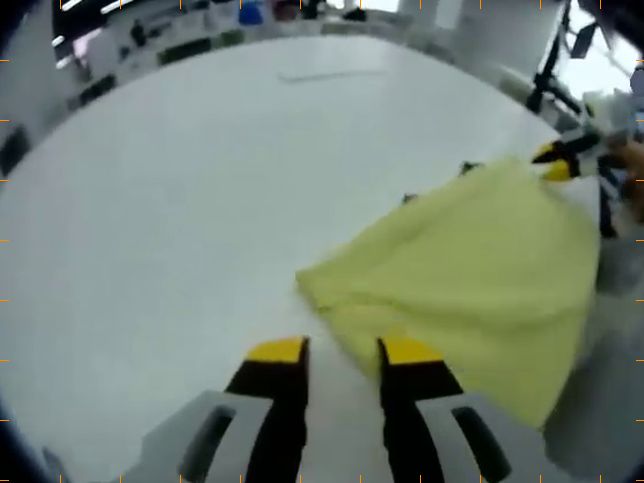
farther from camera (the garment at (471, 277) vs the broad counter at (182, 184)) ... The broad counter
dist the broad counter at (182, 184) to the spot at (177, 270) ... 4.0 inches
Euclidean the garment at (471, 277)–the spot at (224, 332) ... 7.3 inches
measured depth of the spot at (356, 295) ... 6.2 inches
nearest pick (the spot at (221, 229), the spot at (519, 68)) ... The spot at (221, 229)
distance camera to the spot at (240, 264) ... 6.8 inches
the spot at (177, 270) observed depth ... 6.5 inches
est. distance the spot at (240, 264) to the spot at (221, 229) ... 1.5 inches
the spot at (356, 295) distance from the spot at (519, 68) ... 178.6 inches
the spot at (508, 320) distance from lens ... 5.7 inches
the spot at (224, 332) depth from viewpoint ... 5.6 inches
